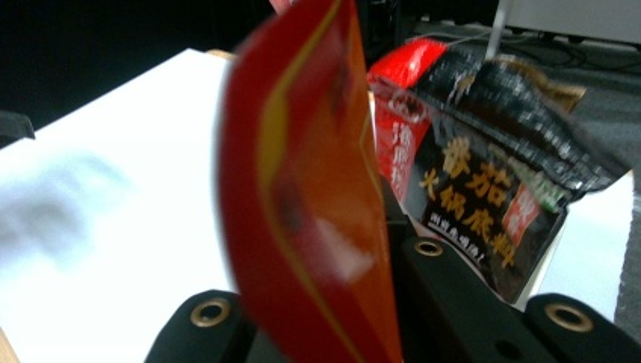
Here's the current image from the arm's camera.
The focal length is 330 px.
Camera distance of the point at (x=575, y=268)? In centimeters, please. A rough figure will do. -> 30 cm.
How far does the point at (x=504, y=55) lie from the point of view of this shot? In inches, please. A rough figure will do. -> 67 in.
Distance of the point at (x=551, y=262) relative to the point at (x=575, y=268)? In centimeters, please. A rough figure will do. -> 2 cm.
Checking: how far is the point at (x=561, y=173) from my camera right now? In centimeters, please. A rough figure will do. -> 12 cm.
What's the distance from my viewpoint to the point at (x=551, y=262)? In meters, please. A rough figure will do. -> 0.30 m.
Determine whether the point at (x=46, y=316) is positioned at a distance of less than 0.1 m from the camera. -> No.
